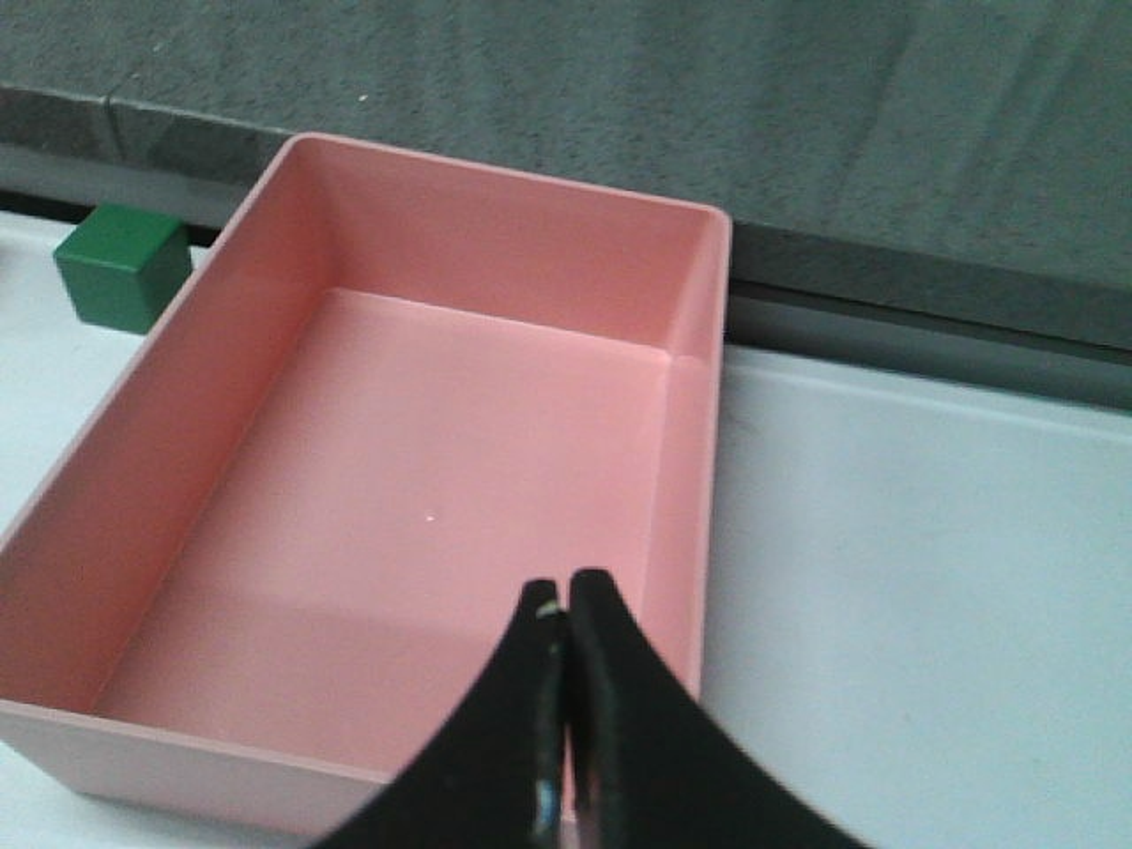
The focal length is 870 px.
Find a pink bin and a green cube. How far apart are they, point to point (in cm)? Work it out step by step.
Pink bin: pixel (427, 388), depth ≈ 48.5 cm
Green cube: pixel (124, 264), depth ≈ 46.4 cm
Difference in the image plane ≈ 16.9 cm
Depth difference = 48.5 - 46.4 = 2.1 cm
Distance = √(difference in the image plane² + depth difference²) = √(16.9² + 2.1²) = 17.0 cm
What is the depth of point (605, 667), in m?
0.087
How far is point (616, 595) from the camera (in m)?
0.104
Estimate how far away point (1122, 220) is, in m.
0.518
